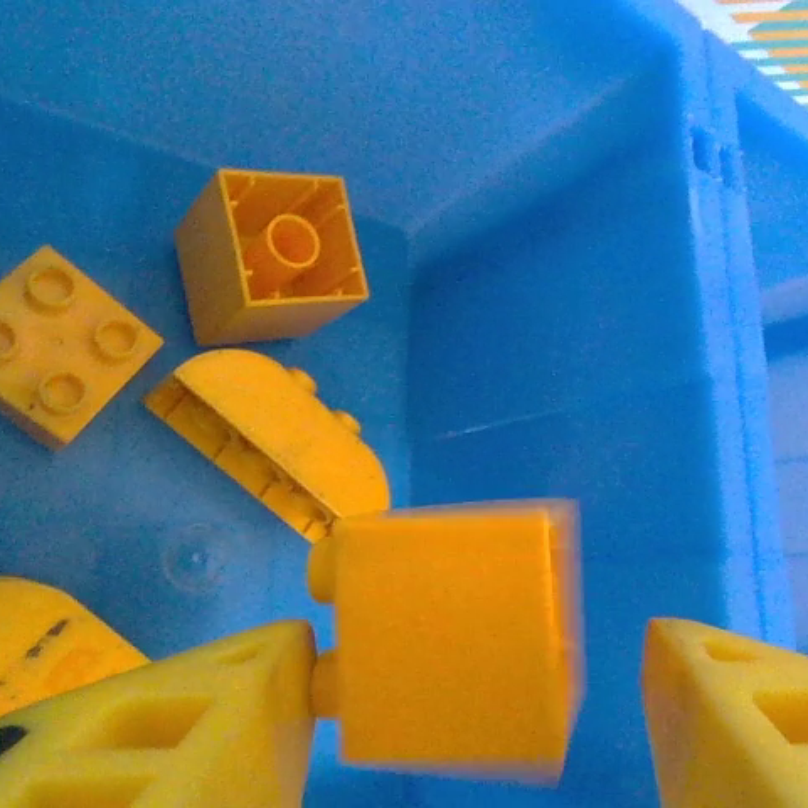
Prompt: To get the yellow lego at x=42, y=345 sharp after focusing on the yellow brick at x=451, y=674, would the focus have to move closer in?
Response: No.

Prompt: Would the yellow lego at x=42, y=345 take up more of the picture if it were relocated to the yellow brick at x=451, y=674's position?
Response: Yes.

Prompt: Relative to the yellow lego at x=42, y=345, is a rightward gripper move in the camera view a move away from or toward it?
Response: Away from.

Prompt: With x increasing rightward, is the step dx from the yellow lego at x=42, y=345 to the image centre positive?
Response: Yes.

